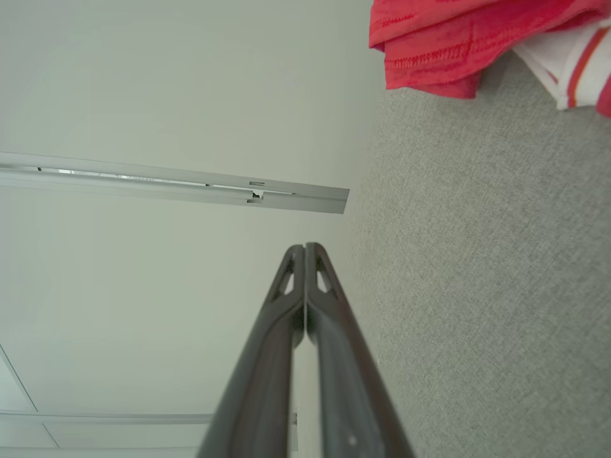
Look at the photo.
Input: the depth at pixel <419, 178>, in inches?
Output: 9.7 in
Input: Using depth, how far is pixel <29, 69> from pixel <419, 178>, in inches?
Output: 30.1 in
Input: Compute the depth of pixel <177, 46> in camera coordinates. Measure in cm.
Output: 58.0 cm
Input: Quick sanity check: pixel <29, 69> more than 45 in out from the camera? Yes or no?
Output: no
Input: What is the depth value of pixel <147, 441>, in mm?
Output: 1353 mm
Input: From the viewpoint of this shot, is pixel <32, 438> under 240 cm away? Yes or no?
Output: yes
